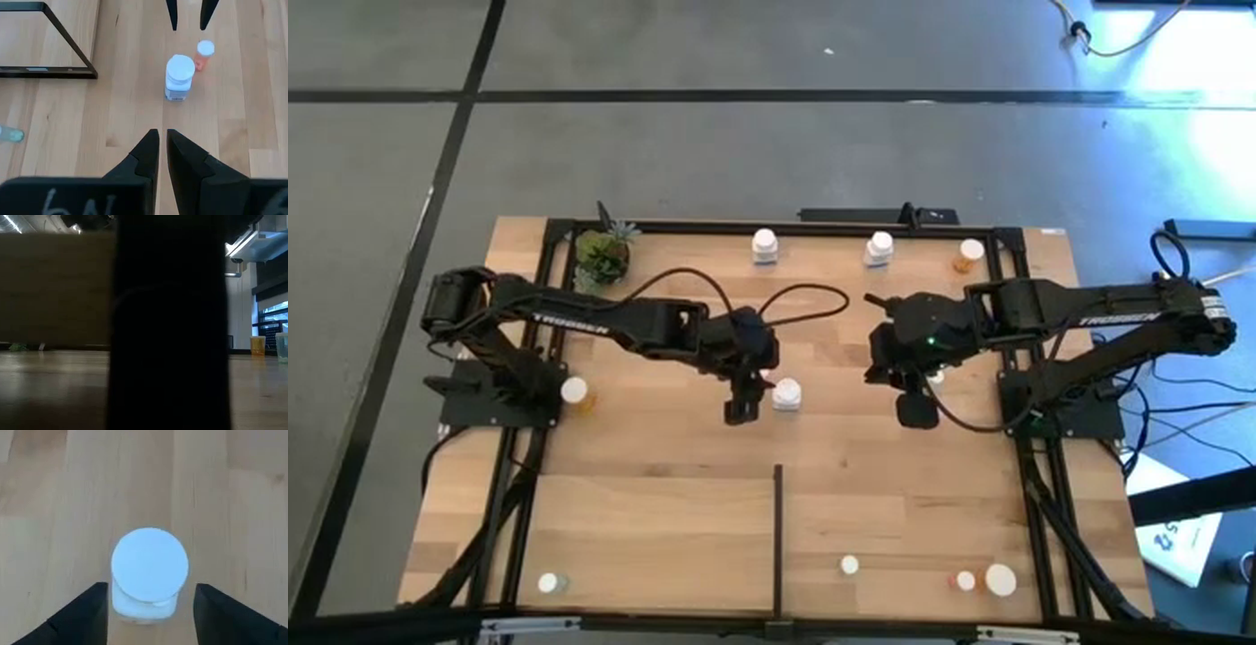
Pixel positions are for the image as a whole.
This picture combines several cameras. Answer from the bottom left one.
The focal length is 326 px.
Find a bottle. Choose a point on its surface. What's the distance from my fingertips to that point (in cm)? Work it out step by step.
Where the fingertips would meet: pixel (153, 599), depth ≈ 11.0 cm
Bottle: pixel (147, 570), depth ≈ 16.2 cm
Ahead = object depth - fingertip depth = 16.2 - 11.0 = 5.2 cm
Right of the fingertips ≈ 0.2 cm
Down from the fingertips ≈ -0.5 cm
Straight-line distance = sqrt(ahead^2 + right^2 + down^2) = sqrt(5.2^2 + 0.2^2 + (-0.5)^2) = 5.2 cm
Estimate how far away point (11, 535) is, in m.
0.256
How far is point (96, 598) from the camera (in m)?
0.090
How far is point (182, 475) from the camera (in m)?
0.274
